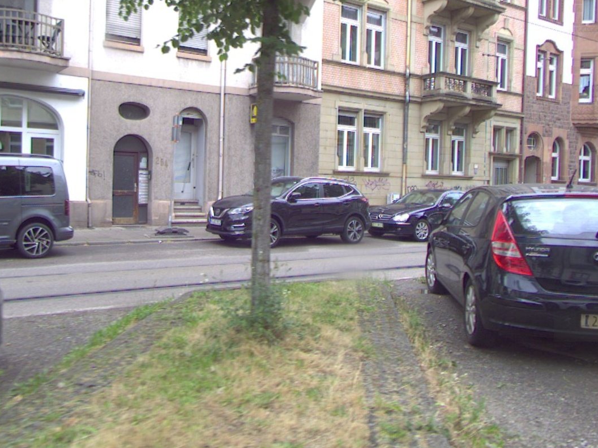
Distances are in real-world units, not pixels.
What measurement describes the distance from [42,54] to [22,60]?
2.69 feet

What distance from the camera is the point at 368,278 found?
7735 millimetres

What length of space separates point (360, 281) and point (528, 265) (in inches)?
105

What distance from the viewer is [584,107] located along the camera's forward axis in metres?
29.4

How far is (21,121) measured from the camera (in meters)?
13.2

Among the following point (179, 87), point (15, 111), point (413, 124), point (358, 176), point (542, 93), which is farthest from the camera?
point (542, 93)

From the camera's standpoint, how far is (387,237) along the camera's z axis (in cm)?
1516

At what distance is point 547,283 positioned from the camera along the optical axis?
5.04m

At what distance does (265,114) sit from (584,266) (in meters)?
2.81

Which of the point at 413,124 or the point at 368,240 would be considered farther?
the point at 413,124

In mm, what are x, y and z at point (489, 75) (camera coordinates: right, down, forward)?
(8089, -6210, 25354)

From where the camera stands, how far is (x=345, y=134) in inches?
831

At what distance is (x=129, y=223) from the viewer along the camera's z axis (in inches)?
570

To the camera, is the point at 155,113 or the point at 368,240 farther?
the point at 155,113

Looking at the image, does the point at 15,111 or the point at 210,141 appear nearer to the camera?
the point at 15,111

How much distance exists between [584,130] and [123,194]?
81.3 feet

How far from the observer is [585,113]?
2945 centimetres

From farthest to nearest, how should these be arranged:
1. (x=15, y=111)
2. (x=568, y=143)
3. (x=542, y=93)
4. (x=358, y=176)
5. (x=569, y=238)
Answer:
(x=568, y=143)
(x=542, y=93)
(x=358, y=176)
(x=15, y=111)
(x=569, y=238)

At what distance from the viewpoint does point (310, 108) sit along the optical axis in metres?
18.8

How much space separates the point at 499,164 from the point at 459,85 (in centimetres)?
551

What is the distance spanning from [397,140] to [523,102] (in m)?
8.48

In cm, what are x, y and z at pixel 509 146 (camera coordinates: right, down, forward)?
(928, -339, 2681)

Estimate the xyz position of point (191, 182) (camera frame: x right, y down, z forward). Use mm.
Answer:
(-3401, -1256, 17232)
